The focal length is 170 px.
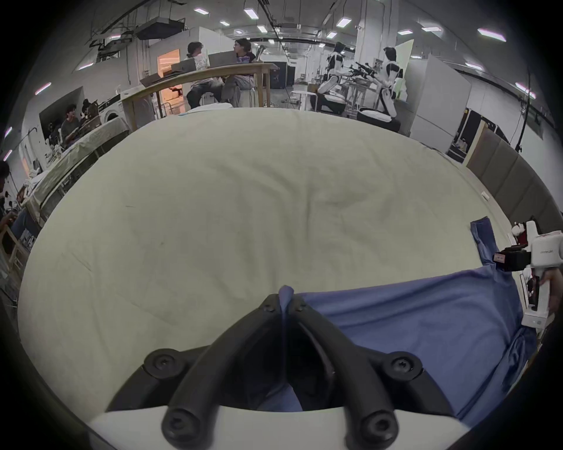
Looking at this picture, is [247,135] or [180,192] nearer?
[180,192]

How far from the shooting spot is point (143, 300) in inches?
4.50

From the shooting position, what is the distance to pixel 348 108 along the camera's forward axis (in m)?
2.697

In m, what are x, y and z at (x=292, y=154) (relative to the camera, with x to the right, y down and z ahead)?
(0.020, -0.134, 0.299)

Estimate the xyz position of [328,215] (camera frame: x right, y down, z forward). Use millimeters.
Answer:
(57, -12, 200)

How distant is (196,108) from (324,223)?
117.4 cm

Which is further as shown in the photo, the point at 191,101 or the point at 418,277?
the point at 191,101

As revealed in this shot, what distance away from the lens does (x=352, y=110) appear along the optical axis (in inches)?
105.66

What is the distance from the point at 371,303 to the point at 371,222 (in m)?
0.114

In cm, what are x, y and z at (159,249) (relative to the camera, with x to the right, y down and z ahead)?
(-13.6, 2.7, 15.3)

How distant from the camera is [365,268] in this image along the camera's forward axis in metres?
0.154

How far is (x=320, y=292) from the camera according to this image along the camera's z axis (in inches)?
4.90

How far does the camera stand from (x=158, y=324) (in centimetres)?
10.4

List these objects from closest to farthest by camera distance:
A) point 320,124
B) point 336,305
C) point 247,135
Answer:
point 336,305, point 247,135, point 320,124

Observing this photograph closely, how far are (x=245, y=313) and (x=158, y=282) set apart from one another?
0.307 ft

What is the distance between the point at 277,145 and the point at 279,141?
0.027 meters

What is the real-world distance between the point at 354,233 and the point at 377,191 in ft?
0.383

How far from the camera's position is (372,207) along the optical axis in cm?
21.7

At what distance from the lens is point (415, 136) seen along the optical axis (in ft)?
6.506

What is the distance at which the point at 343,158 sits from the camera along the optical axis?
0.311m

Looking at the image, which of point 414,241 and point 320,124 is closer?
point 414,241

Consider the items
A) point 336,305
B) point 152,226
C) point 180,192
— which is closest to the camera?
point 336,305

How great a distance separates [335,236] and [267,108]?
69.1 cm
